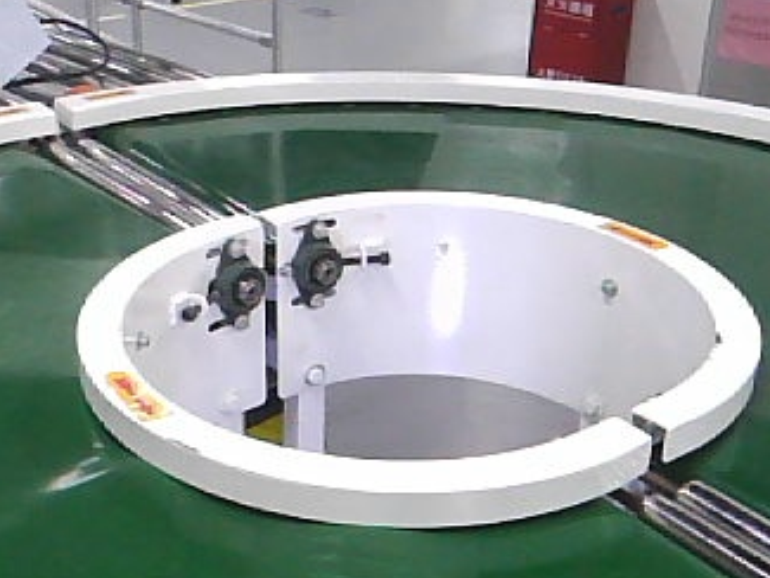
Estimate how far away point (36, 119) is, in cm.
167.5
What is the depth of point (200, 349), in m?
1.286
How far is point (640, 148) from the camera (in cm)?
175.0
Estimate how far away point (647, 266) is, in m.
1.219
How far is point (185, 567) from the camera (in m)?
0.823
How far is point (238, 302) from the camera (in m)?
1.261
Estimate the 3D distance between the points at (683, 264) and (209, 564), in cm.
64.2
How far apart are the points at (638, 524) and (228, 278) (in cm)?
54.4
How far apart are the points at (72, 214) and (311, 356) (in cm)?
34.3
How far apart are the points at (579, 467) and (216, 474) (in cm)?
27.1
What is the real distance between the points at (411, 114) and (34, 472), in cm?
109.9
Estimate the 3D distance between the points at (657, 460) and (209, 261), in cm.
53.5
